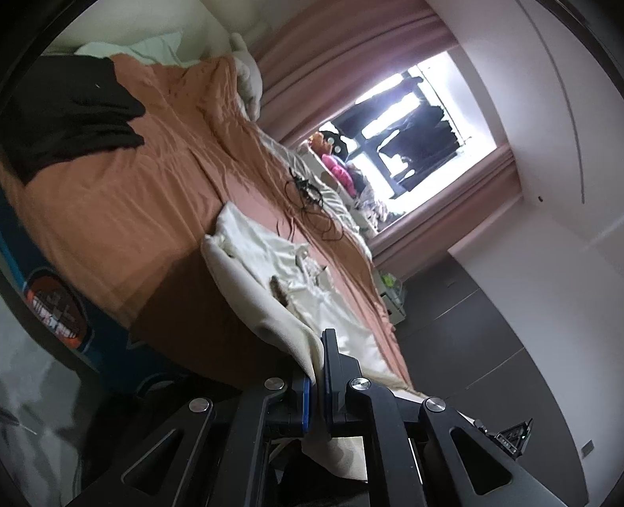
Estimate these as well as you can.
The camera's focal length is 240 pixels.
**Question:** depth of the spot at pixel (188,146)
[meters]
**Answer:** Roughly 0.657 meters

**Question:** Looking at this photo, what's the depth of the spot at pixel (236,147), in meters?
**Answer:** Roughly 0.939 meters

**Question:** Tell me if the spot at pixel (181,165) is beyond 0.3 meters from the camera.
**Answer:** Yes

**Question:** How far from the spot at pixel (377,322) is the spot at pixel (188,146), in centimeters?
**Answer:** Roughly 109.0 centimeters

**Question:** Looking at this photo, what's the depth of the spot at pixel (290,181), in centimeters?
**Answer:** Roughly 118.0 centimeters

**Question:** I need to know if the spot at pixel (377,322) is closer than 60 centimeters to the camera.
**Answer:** No

